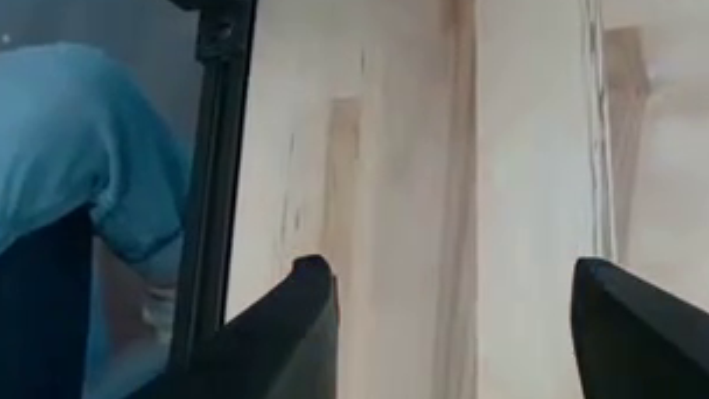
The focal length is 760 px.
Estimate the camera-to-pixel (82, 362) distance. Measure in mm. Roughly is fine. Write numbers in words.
Seven hundred twenty millimetres

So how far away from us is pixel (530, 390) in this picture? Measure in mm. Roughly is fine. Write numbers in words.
Two hundred twenty-eight millimetres

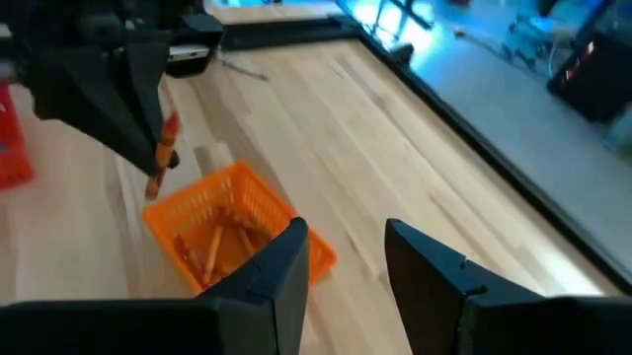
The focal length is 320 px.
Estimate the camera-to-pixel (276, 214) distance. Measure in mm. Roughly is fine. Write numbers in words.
Three hundred thirty-four millimetres

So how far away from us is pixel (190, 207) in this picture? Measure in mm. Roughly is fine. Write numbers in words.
Three hundred twenty-six millimetres

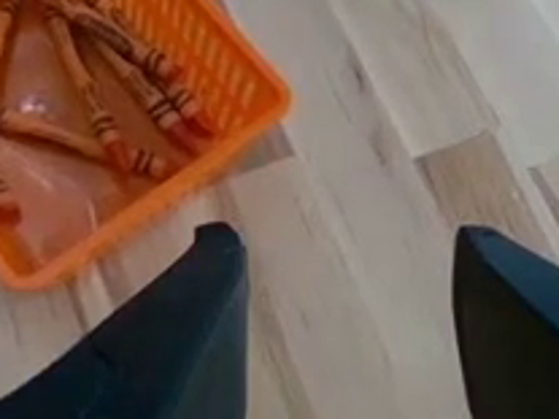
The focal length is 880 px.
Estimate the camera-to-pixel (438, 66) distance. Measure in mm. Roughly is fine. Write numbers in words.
Three hundred seventy-seven millimetres

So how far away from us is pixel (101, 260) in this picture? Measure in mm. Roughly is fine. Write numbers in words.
Three hundred thirty-one millimetres

